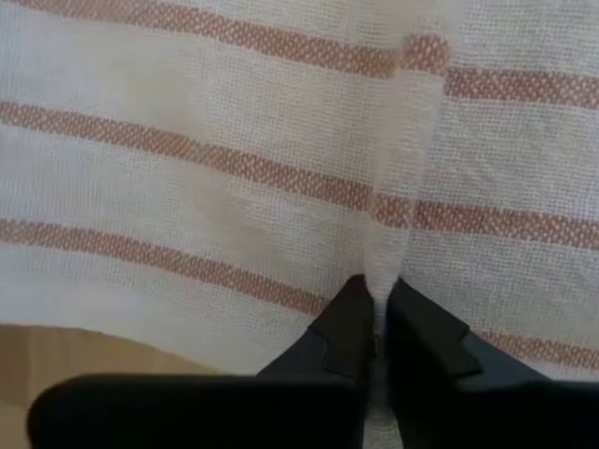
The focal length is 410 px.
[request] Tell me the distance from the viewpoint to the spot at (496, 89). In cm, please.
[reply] 9.1 cm
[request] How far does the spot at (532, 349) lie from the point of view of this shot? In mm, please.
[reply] 98 mm
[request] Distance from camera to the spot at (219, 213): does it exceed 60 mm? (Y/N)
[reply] Y
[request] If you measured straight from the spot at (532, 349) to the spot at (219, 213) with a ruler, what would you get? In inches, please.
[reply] 3.5 in
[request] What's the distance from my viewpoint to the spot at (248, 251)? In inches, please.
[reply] 4.3 in
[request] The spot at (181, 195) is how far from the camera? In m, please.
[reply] 0.112 m
